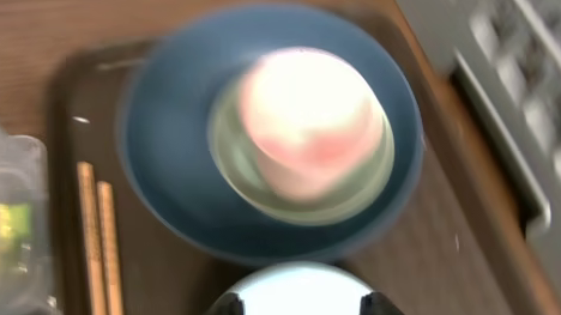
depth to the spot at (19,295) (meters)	0.249
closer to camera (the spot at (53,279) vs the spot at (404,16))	spot at (53,279)
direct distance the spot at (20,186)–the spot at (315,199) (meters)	0.209
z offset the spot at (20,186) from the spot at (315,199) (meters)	0.045
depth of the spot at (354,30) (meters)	0.300
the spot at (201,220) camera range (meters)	0.267
